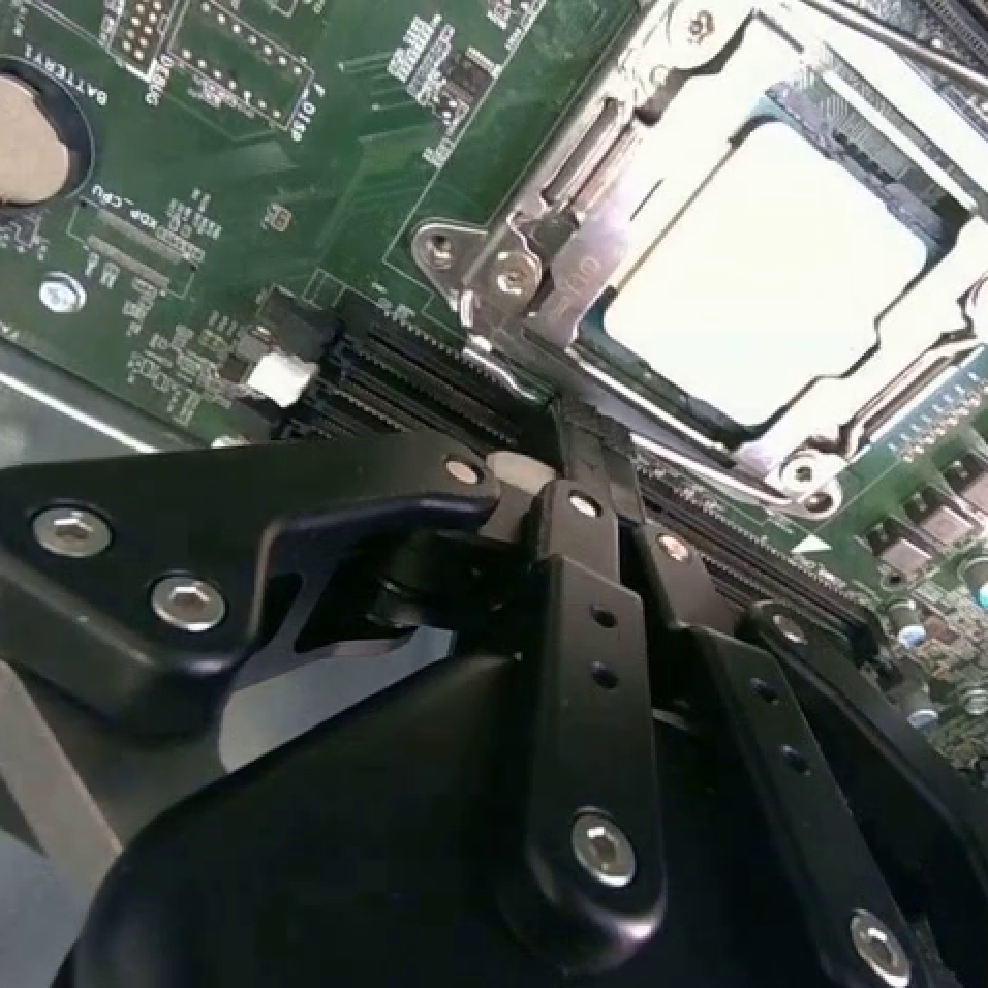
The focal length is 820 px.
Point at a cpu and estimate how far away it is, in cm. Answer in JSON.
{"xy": [765, 259], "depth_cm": 13.6}
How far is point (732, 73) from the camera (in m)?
0.120
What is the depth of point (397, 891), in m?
0.061
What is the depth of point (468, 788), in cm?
7.3
